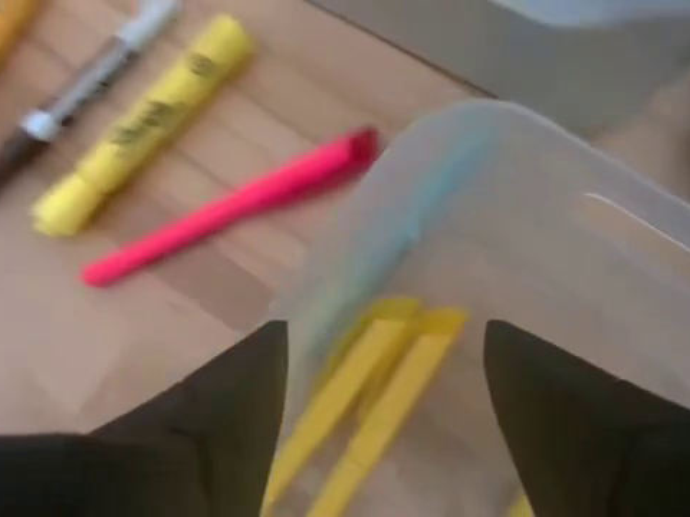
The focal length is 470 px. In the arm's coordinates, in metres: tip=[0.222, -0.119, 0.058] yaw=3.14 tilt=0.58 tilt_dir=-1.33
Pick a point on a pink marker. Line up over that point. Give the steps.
Pink marker: at (235, 206)
Where the gripper would land: (403, 347)
Gap right in the picture ~ -0.068 m
Gap up in the picture ~ 0.058 m
Picture right, in the arm's axes = (cos(yaw), sin(yaw)) = (cos(3.14), sin(3.14)) = (-1.000, 0.002)
Picture up, in the arm's axes = (-sin(yaw), cos(yaw)) = (-0.002, -1.000)
Move = gap right * picture right + gap up * picture up = -0.068 * (-1.000, 0.002) + 0.058 * (-0.002, -1.000) = (0.068, -0.058) m
Target = tip + move = (0.222, -0.119) + (0.068, -0.058) = (0.290, -0.177) m
Distance to move = sqrt(0.068**2 + (-0.058)**2) = 0.089 m
Lined up before moving (within 0.02 m)? 0.089 >= 0.02, so no
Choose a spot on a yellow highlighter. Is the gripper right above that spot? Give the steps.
Yellow highlighter: at (143, 127)
Where the gripper would land: (403, 347)
Gap right in the picture ~ -0.107 m
Gap up in the picture ~ 0.092 m
Picture right, in the arm's axes = (cos(yaw), sin(yaw)) = (cos(3.14), sin(3.14)) = (-1.000, 0.002)
Picture up, in the arm's axes = (-sin(yaw), cos(yaw)) = (-0.002, -1.000)
Move = gap right * picture right + gap up * picture up = -0.107 * (-1.000, 0.002) + 0.092 * (-0.002, -1.000) = (0.107, -0.092) m
Target = tip + move = (0.222, -0.119) + (0.107, -0.092) = (0.329, -0.211) m
Distance to move = sqrt(0.107**2 + (-0.092)**2) = 0.141 m
Lined up (within 0.02 m)? 0.141 >= 0.02, so no
